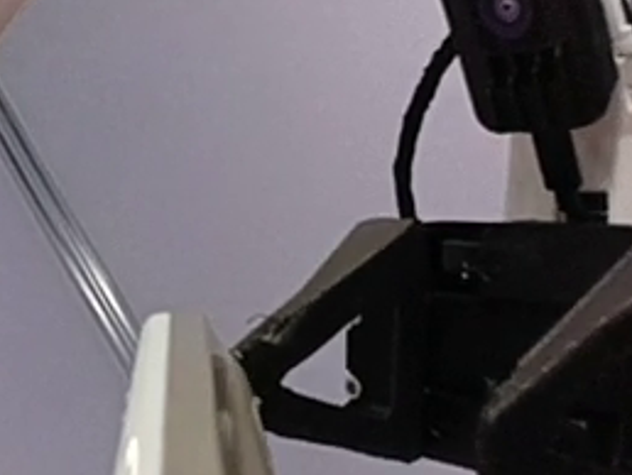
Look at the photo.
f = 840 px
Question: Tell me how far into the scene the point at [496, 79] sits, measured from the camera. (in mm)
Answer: 213 millimeters

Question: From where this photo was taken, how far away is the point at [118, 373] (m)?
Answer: 0.966 meters

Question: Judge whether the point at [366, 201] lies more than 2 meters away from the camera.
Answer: no

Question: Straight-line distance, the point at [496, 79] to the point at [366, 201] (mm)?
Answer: 587 millimeters

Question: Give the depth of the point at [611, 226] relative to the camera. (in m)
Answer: 0.193 meters

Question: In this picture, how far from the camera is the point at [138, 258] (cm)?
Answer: 95.8 centimeters

